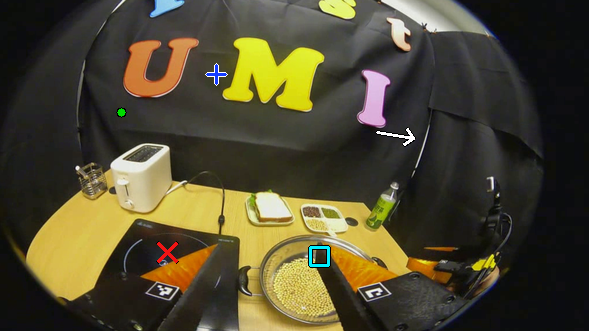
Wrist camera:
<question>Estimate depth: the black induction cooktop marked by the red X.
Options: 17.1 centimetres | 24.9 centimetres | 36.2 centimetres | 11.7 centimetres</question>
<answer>24.9 centimetres</answer>
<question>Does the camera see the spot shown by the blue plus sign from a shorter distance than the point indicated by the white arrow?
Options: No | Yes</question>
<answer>Yes</answer>
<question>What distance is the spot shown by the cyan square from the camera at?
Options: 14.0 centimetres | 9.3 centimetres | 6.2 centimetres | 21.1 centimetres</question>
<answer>14.0 centimetres</answer>
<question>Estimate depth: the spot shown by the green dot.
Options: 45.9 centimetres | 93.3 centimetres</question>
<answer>45.9 centimetres</answer>
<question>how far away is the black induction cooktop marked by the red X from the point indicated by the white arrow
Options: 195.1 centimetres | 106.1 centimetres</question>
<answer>106.1 centimetres</answer>
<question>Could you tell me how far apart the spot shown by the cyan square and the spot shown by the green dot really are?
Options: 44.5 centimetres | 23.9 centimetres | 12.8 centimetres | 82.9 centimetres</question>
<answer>82.9 centimetres</answer>
